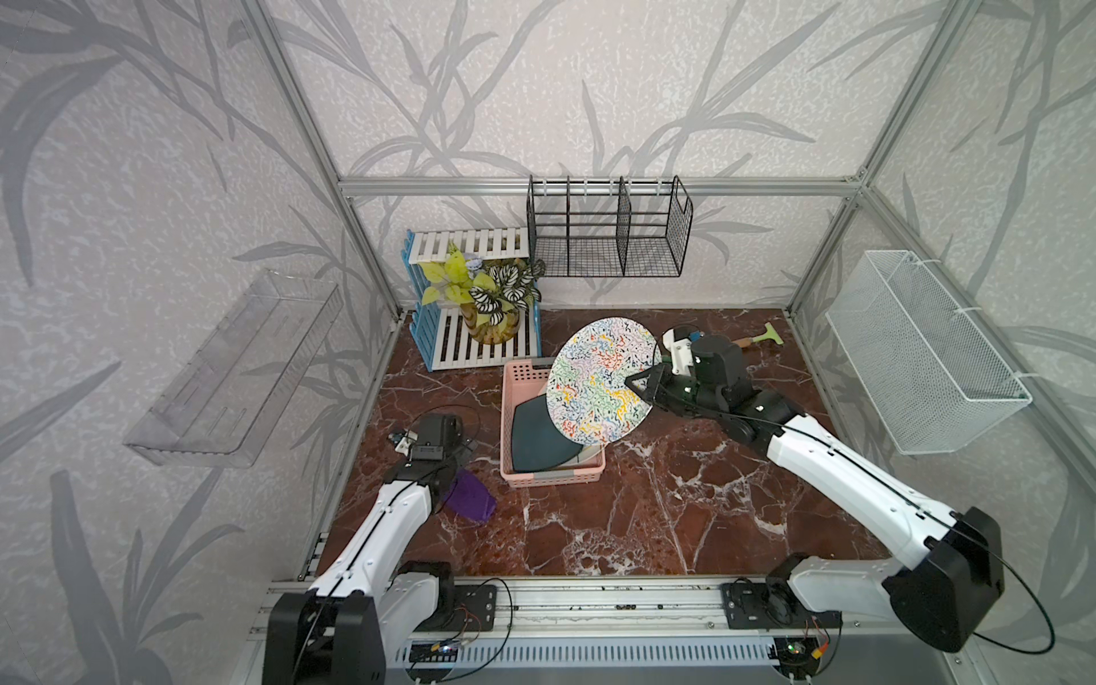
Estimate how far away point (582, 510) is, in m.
0.87
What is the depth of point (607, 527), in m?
0.84
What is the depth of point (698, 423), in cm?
99.5
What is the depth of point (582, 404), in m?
0.80
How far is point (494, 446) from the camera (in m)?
0.96
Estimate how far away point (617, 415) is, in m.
0.75
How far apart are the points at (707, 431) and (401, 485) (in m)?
0.68
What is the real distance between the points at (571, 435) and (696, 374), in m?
0.28
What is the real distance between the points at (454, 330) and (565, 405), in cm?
48.6
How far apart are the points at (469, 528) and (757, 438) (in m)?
0.59
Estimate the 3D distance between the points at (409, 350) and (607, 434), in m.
0.66
